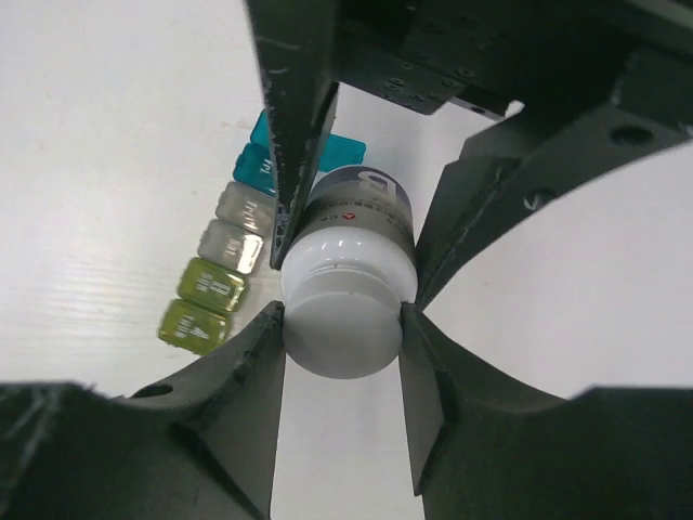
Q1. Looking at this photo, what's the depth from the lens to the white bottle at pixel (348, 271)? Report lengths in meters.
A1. That's 0.131 meters.

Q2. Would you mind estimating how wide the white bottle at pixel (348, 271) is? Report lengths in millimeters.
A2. It measures about 47 millimeters.

